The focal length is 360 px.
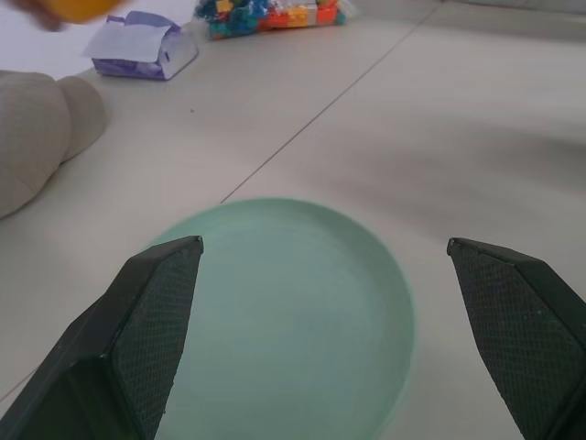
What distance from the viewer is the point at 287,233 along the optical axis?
0.268 m

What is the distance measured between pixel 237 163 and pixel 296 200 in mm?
97

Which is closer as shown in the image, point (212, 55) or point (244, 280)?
point (244, 280)

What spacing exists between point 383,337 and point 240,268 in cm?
10.6

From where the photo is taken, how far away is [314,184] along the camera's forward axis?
12.40 inches

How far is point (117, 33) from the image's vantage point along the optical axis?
510 millimetres

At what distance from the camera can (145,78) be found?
510 millimetres

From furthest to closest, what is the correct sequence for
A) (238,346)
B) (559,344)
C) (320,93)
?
(320,93) > (238,346) > (559,344)

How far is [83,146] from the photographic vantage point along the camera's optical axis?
0.393 metres

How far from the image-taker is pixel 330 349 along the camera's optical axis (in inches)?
8.05

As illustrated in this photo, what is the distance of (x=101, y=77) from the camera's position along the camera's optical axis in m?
0.527

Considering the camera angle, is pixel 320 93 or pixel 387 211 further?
pixel 320 93

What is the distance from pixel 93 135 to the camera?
0.407 meters

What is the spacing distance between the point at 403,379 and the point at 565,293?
0.134 meters

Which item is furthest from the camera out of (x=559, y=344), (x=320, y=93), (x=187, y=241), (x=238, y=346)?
(x=320, y=93)

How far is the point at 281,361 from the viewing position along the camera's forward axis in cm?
20.3

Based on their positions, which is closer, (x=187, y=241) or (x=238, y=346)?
(x=187, y=241)

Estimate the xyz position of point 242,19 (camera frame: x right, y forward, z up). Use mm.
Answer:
(-86, 571, 322)

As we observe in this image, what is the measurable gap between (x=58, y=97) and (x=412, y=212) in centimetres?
38.3

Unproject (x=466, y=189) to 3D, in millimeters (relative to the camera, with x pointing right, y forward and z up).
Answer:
(138, 292, 26)

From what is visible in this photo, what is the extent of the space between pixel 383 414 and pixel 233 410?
76mm

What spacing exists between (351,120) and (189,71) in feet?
0.907

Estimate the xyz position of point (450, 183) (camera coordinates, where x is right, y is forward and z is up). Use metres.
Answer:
(0.128, 0.298, 0.031)
